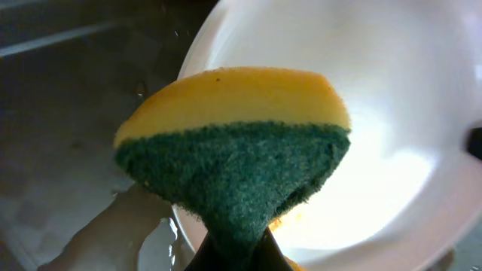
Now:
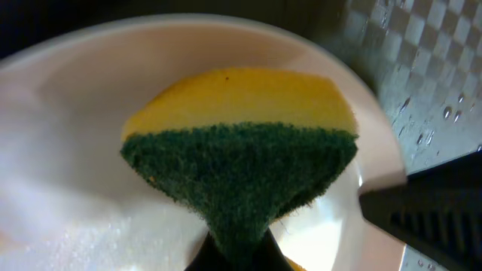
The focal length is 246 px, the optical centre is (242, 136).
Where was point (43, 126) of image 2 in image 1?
[295, 39]
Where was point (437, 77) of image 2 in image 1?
out of view
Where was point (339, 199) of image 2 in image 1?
[434, 160]
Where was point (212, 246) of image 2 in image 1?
on the gripper
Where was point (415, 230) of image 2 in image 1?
moved
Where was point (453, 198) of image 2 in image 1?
out of view
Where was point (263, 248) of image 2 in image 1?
on the gripper
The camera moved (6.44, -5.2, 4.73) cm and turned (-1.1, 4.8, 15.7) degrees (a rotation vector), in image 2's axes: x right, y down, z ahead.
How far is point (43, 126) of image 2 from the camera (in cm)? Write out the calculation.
In image 1: (295, 39)
Lens distortion: small
Without the rotation = (295, 39) rotated by (1.1, -4.8, -15.7) degrees = (246, 27)
Disparity in x = 246 - 43 = 203 px
Pixels from centre = 246 - 242 = 4 px
Depth = (focal length × move right - pixels from centre × move ahead) / disparity = (246 × 6.44 - 4 × 4.73) / 203 = (1584.24 - 18.92) / 203 = 1565.32 / 203 = 7.7 cm
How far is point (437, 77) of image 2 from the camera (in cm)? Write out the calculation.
In image 1: out of view, so can't triangulate
Depth by eye ≈ 14.0 cm
